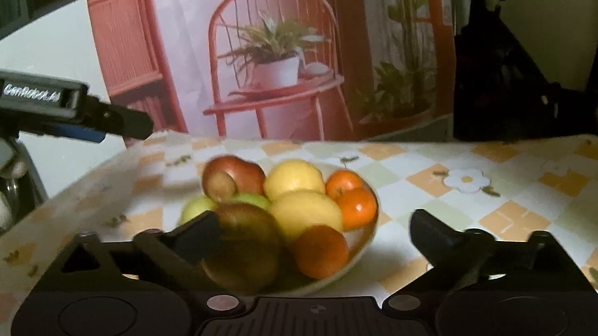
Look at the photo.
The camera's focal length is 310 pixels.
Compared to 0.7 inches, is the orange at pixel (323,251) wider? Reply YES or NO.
YES.
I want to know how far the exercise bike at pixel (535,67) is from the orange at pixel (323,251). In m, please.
Approximately 1.091 meters.
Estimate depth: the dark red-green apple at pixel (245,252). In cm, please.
Roughly 18.2 centimeters from the viewpoint.
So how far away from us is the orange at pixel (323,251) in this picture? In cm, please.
Somewhere near 19.8 centimeters.
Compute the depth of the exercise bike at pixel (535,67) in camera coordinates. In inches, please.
Close to 34.5 inches.
